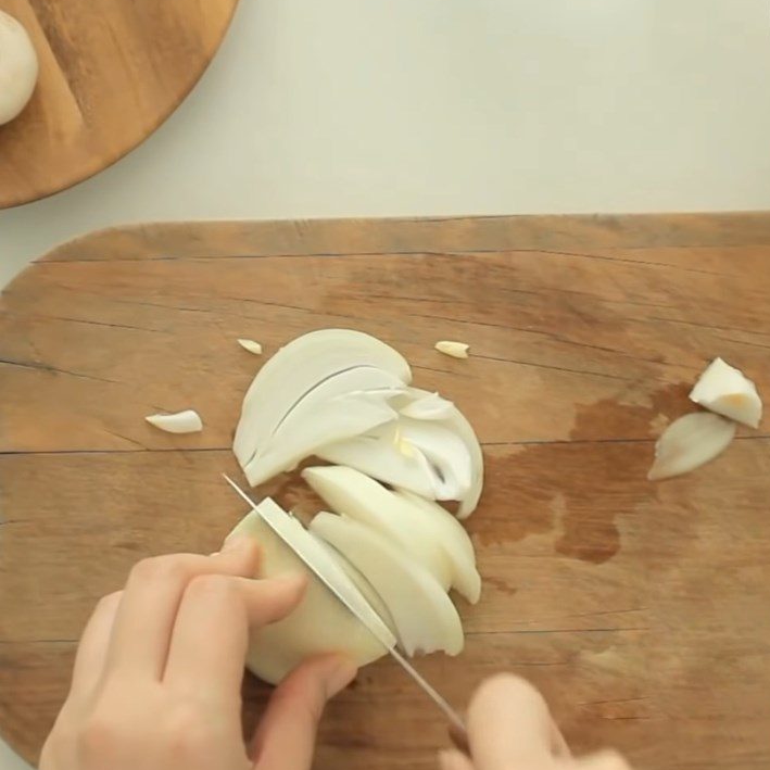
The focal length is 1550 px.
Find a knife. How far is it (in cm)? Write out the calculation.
Location: (374, 629)
Endpoints: (226, 475), (467, 748)
Size in the image = √((467 - 226)² + (748 - 475)²) = 364 px
Physical size ≈ 14.5 cm
Distance = focal length · physical size / size in the image = 1550 · 14.5 / 364 = 61.7 cm
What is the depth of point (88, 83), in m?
0.667
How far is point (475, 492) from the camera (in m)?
0.635
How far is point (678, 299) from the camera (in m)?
0.661
